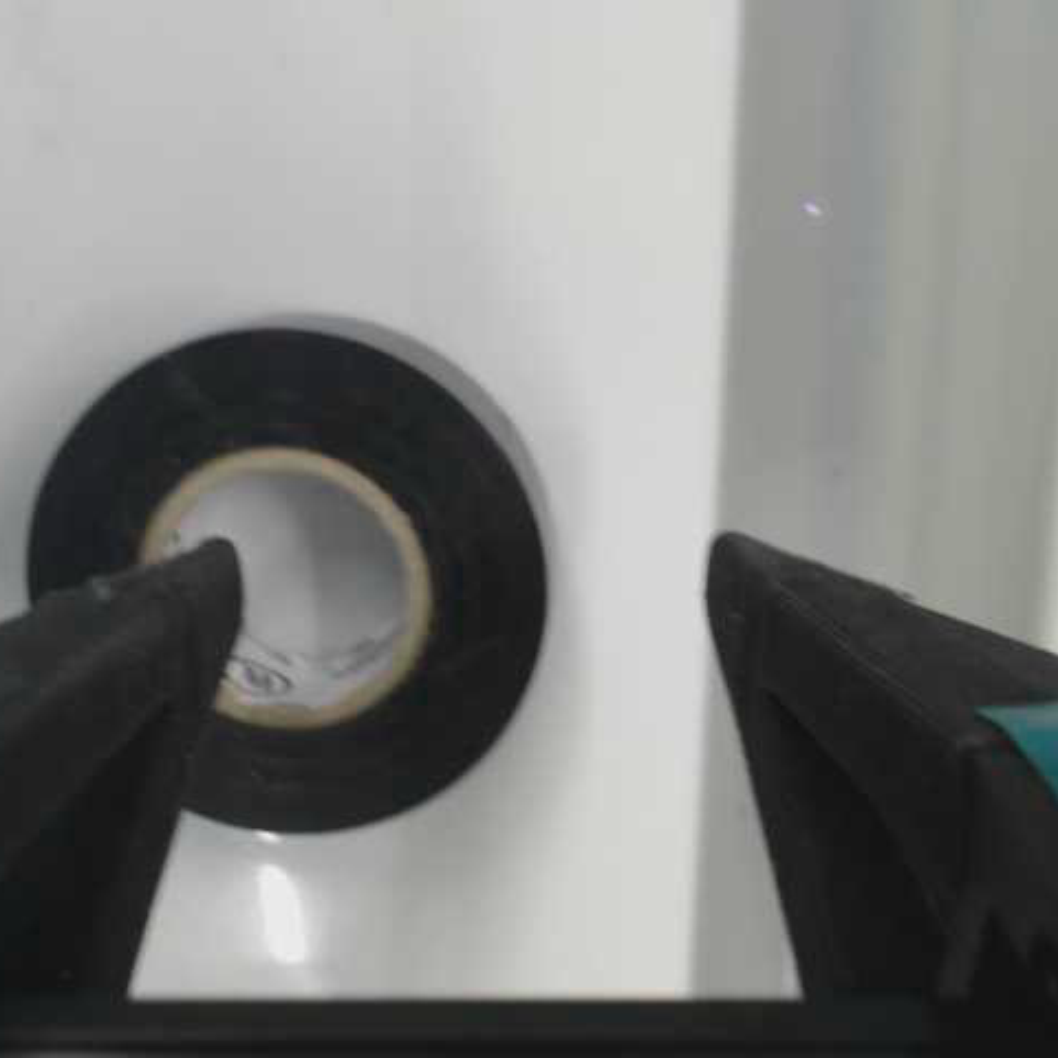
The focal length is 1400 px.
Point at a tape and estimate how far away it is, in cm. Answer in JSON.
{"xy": [333, 732], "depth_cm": 17.9}
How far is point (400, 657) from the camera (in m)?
0.176
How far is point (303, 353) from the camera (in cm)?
16.7
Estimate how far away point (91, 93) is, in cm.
18.1
